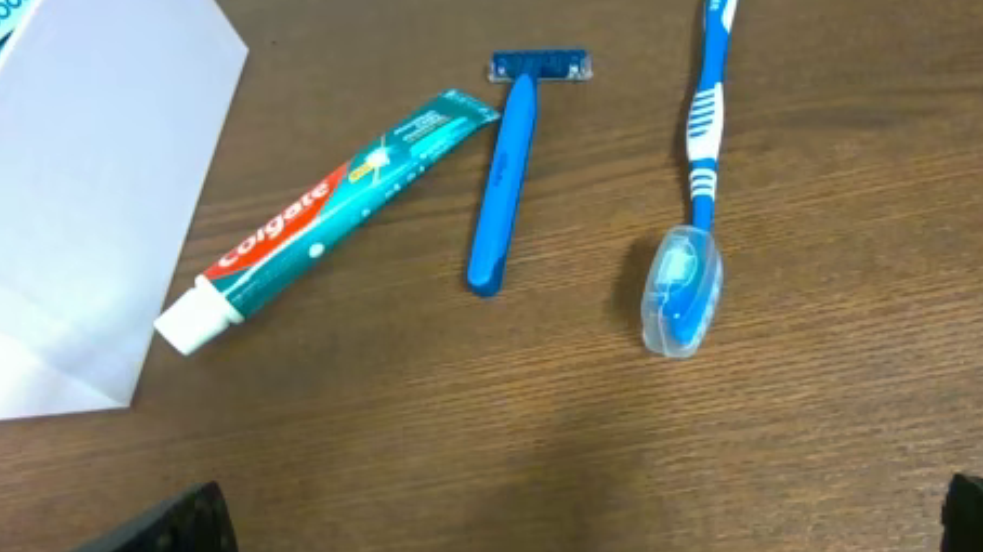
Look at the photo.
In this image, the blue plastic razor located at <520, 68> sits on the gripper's left.
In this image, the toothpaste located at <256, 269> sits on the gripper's left.
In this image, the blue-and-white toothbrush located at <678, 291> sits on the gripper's right.
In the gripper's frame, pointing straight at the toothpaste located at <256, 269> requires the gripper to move down.
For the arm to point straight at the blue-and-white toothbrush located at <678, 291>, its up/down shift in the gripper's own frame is 2 cm down.
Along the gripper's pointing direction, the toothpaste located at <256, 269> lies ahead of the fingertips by 15 cm.
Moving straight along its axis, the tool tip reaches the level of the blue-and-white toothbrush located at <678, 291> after 11 cm.
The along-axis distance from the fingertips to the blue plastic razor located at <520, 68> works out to 23 cm.
